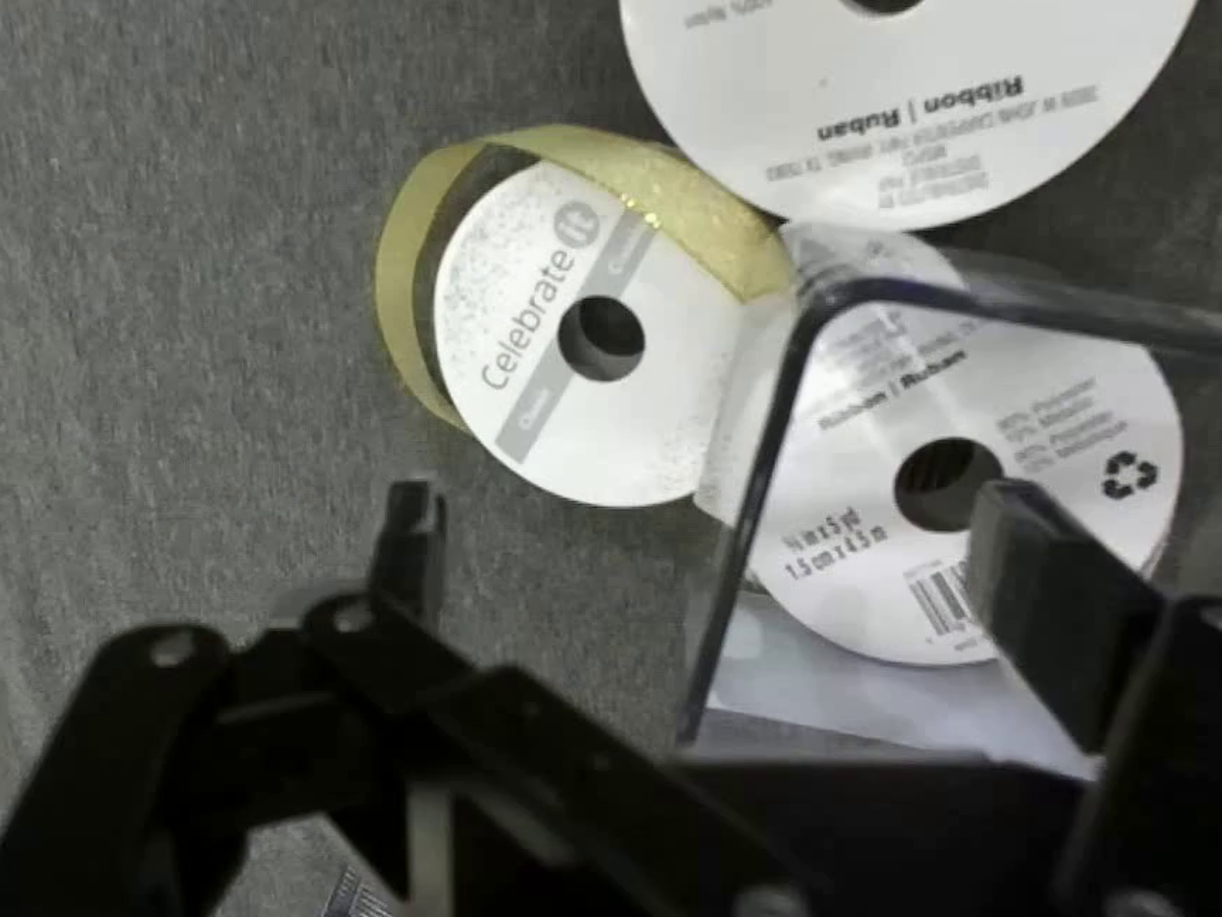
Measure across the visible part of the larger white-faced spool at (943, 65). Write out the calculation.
Physical span ≈ 9.6 cm
Opposite edges: (632, 65), (1164, 65)
Span in the image = 1164 - 632 = 532 px
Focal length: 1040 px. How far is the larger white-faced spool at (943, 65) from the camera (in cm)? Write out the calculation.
Distance from the camera = focal length × physical span / span in the image = 1040 × 9.6 / 532 = 18.8 cm
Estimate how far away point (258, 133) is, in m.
0.28
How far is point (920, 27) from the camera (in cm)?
19.4
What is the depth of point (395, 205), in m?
0.26
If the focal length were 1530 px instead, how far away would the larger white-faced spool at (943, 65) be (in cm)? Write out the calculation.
Distance from the camera = focal length × physical span / span in the image = 1530 × 9.6 / 532 = 27.6 cm
